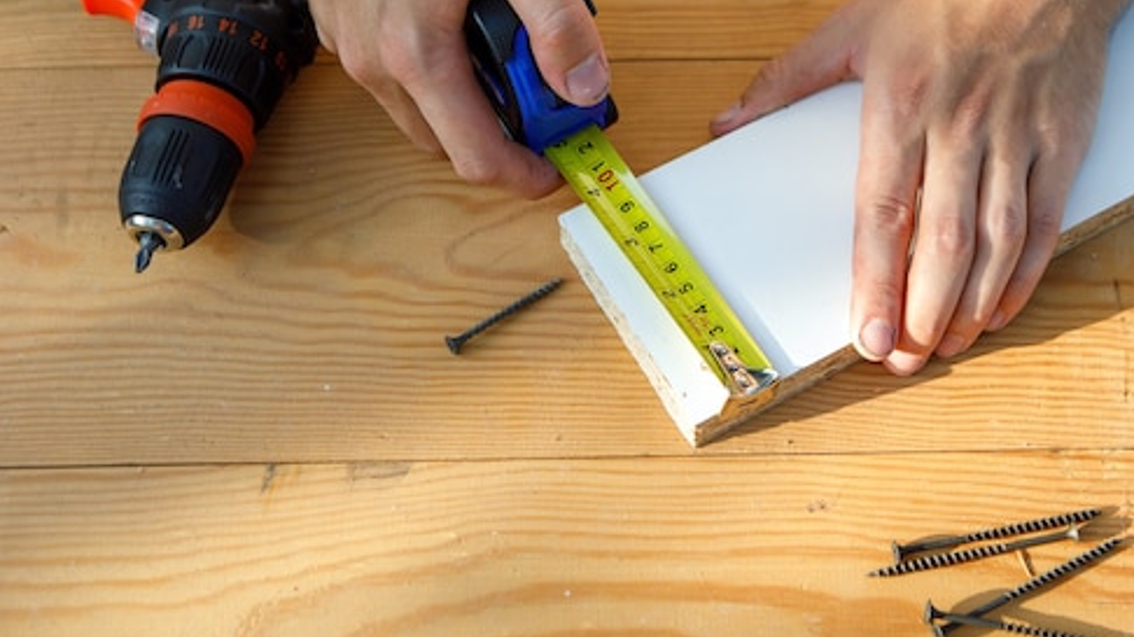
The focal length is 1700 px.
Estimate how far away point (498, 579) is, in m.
0.63
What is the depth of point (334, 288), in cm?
67.1
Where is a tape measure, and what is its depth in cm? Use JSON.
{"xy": [610, 187], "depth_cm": 65.4}
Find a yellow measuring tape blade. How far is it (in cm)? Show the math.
Location: (661, 260)
Opposite edges: (570, 138), (761, 390)
Size in the image = sqrt((761 - 570)^2 + (390 - 138)^2) = 316 px
Real size: about 12.0 cm
Depth = focal length * real size / size in the image = 1700 * 12.0 / 316 = 64.6 cm
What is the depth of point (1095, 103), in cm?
66.3
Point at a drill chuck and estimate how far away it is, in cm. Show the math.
Location: (176, 183)
Opposite edges: (136, 269), (201, 122)
Size in the image = sqrt((201 - 136)^2 + (269 - 122)^2) = 161 px
Real size: about 6.0 cm
Depth = focal length * real size / size in the image = 1700 * 6.0 / 161 = 63.4 cm
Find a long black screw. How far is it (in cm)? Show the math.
Location: (992, 533)
Opposite edges: (892, 554), (1102, 512)
Size in the image = sqrt((1102 - 892)^2 + (554 - 512)^2) = 214 px
Real size: about 7.9 cm
Depth = focal length * real size / size in the image = 1700 * 7.9 / 214 = 62.8 cm
